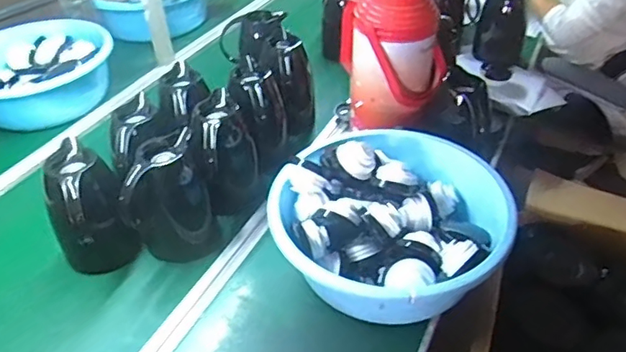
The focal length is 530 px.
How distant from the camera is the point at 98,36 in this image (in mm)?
1337

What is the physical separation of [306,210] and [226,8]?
1.096m

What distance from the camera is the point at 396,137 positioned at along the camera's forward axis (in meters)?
0.984

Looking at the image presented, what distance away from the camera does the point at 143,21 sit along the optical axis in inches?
55.20

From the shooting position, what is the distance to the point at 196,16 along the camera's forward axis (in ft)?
5.311

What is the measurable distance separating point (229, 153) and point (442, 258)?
413 millimetres

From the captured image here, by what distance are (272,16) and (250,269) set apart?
63.3 cm

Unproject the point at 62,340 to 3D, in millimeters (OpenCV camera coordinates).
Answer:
(-401, 263, 846)

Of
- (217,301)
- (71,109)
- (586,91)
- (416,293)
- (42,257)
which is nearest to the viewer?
(416,293)

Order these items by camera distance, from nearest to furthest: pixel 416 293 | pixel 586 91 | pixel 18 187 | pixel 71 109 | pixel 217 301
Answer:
pixel 416 293
pixel 217 301
pixel 18 187
pixel 71 109
pixel 586 91

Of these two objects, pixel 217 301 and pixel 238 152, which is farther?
pixel 238 152

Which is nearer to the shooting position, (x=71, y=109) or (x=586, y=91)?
(x=71, y=109)

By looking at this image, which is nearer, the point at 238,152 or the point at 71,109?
the point at 238,152

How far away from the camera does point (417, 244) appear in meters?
0.782

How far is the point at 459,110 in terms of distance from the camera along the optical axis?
3.230ft

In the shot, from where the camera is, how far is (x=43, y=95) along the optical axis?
1238 millimetres

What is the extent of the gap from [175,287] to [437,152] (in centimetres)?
52.5

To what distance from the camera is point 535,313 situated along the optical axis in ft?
2.862

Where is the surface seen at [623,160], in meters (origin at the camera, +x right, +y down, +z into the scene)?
(0.955, -0.048, 1.628)

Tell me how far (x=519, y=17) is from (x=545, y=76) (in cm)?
18.1

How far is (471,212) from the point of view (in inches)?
36.82

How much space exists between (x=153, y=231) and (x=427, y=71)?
23.03 inches

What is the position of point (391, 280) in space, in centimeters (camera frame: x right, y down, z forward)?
(10.9, 14.5, 73.4)
